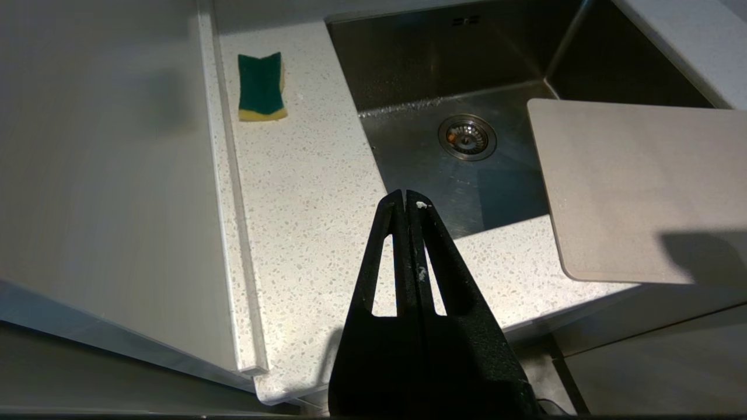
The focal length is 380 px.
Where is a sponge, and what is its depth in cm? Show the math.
Pixel: (260, 70)
Edges: (241, 88), (283, 85)
Size in pixels = sqrt((283 - 241)^2 + (88 - 85)^2) = 42 px
Physical size ≈ 5.1 cm
Distance = focal length * physical size / size in pixels = 380 * 5.1 / 42 = 46.1 cm
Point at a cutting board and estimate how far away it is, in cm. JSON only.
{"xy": [644, 164], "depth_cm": 46.9}
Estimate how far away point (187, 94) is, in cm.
36.1
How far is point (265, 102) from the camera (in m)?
0.453
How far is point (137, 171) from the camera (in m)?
0.231
